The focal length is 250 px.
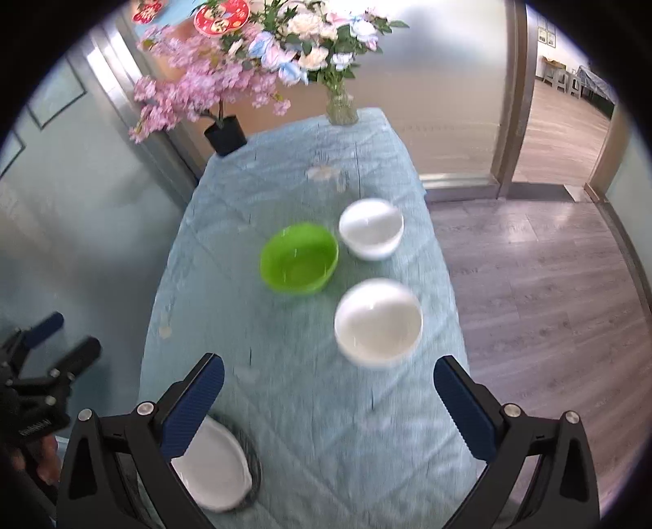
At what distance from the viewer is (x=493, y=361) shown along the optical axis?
68.6 centimetres

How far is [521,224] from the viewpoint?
0.905 meters

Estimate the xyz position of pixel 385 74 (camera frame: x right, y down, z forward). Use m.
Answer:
(0.199, -0.720, 0.635)

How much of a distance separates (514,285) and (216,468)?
107.3cm

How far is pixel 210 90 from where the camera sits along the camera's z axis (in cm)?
45.5

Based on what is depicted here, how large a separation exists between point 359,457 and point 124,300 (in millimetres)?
977

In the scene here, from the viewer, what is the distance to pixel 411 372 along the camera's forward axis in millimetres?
305

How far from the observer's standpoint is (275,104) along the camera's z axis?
679 millimetres

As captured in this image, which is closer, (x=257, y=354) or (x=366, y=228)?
(x=257, y=354)

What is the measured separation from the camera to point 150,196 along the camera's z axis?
80.1cm

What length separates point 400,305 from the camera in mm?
337

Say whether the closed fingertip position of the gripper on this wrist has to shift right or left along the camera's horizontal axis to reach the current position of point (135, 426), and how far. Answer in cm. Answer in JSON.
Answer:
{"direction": "left", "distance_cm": 6.1}

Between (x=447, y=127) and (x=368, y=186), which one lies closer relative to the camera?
(x=368, y=186)

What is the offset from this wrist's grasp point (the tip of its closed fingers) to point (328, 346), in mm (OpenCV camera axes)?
(0, 58, 221)

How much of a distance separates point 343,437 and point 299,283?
24.5 centimetres

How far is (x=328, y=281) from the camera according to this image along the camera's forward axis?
403 mm

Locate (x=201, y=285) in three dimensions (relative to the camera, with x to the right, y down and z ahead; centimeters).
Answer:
(-25.7, 1.0, 46.3)

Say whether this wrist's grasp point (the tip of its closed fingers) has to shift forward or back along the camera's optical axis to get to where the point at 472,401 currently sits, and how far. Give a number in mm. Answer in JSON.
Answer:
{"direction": "back", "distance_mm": 60}

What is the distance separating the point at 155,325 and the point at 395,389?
1.601 feet

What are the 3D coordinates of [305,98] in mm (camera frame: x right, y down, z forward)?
(-79, -626, 690)

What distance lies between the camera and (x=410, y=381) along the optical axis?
0.300 m

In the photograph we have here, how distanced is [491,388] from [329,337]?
0.669 metres

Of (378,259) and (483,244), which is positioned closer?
(378,259)

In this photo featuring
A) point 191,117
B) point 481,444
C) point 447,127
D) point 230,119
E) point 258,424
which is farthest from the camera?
point 447,127

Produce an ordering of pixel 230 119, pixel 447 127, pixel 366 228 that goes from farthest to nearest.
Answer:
pixel 447 127, pixel 230 119, pixel 366 228

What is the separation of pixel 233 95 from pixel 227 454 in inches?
34.03

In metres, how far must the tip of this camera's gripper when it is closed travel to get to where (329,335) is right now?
0.233
